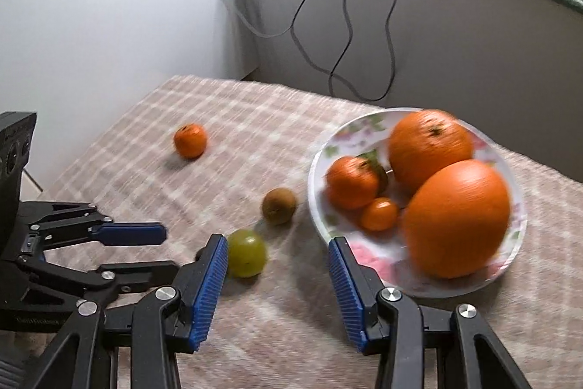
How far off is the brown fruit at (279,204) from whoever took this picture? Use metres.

0.204 m

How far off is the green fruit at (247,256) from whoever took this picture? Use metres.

0.177 m

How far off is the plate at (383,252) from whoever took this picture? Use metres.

0.169 m

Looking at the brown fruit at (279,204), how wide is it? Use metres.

0.026 m

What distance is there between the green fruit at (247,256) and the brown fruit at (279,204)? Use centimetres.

4.8 cm

